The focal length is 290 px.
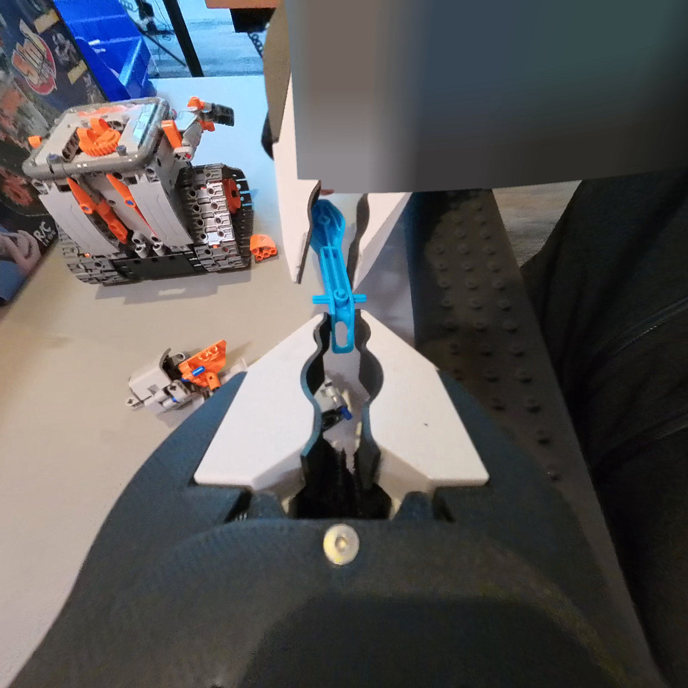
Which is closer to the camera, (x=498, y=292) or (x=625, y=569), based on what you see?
(x=625, y=569)

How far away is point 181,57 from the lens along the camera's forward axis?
8.080 feet

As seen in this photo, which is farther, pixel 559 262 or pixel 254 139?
pixel 254 139

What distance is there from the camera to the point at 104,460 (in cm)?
21.3

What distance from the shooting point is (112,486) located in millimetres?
205

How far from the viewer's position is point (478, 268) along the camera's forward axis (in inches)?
10.35

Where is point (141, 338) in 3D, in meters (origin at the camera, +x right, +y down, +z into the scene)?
(-0.185, -0.005, 0.264)

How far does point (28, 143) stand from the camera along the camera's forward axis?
0.298m

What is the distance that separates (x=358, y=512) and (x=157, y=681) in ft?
0.554

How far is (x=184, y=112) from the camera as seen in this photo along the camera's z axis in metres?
0.249

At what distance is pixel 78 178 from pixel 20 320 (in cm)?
16.9

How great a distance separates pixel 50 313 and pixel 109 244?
112mm

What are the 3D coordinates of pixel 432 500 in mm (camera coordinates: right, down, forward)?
(19, 33, 61)

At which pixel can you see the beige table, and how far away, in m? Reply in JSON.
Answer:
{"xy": [74, 372], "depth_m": 0.249}

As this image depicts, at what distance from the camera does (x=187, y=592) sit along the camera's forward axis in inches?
1.72

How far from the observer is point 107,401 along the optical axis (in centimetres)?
23.6

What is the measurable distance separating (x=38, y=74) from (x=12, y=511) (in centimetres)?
42.6

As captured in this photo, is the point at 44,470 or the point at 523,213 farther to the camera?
the point at 523,213
